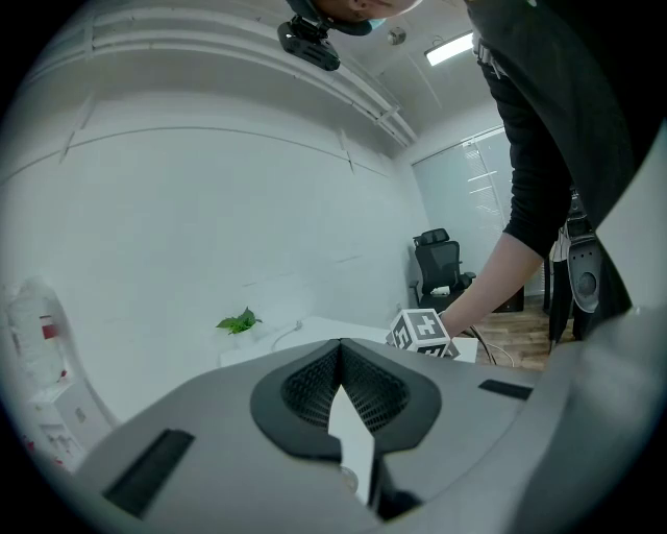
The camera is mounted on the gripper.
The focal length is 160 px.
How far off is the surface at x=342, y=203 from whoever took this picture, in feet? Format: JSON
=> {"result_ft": 4.7}
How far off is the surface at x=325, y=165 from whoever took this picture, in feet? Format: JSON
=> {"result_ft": 4.5}
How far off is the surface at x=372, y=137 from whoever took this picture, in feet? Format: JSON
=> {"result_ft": 7.2}
